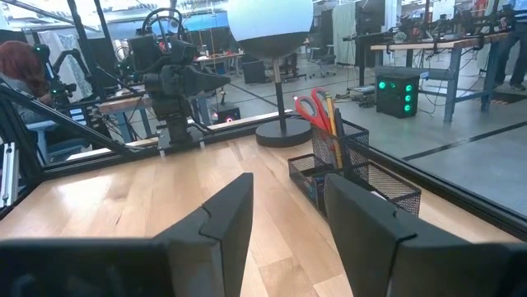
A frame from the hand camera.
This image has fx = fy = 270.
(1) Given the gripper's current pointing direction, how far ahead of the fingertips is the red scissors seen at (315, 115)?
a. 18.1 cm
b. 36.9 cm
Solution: b
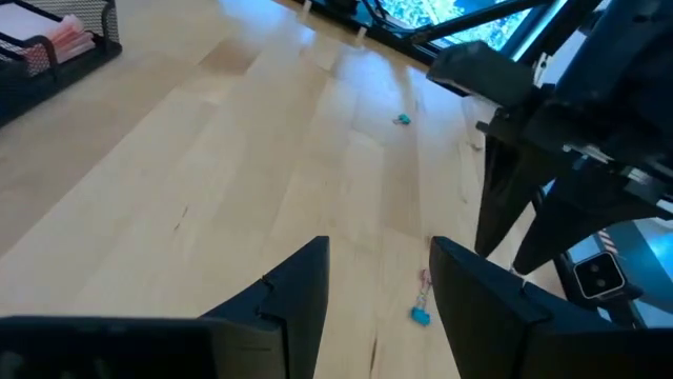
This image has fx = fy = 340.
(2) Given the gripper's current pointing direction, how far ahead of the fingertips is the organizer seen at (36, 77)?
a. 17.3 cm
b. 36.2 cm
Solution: a
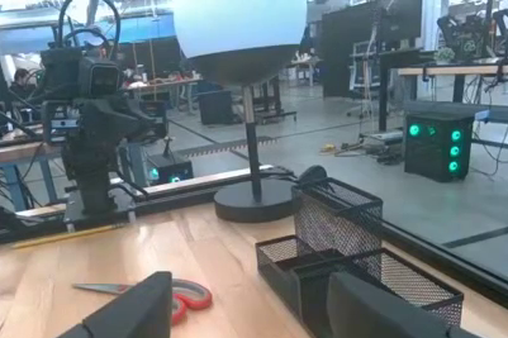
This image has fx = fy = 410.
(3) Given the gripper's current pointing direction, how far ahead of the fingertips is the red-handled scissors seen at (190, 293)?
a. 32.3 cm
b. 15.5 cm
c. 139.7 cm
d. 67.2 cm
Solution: a
